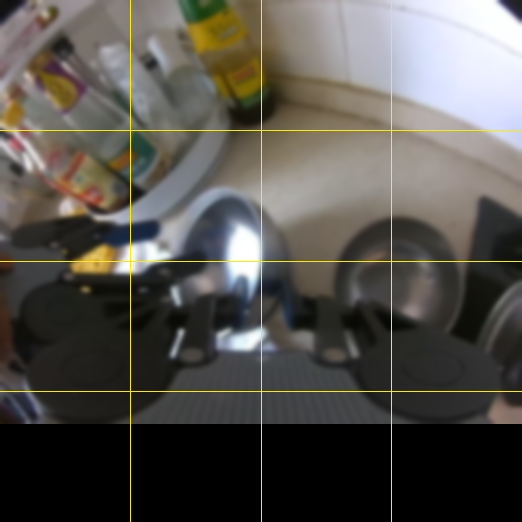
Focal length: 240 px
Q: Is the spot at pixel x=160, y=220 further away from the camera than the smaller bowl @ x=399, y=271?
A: yes
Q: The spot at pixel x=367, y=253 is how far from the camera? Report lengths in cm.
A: 19.6 cm, roughly.
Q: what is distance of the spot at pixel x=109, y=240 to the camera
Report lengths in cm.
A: Around 16.9 cm.
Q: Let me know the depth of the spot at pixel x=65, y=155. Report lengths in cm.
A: Its depth is about 20.1 cm.
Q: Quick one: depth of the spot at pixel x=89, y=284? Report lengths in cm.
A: Around 10.9 cm.
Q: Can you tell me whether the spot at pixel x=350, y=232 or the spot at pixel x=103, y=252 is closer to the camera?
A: The spot at pixel x=350, y=232 is in front.
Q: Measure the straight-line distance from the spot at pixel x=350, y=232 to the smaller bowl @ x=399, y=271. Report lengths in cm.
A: Close to 7.5 cm.
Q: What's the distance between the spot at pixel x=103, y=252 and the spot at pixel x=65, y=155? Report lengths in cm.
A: About 17.2 cm apart.
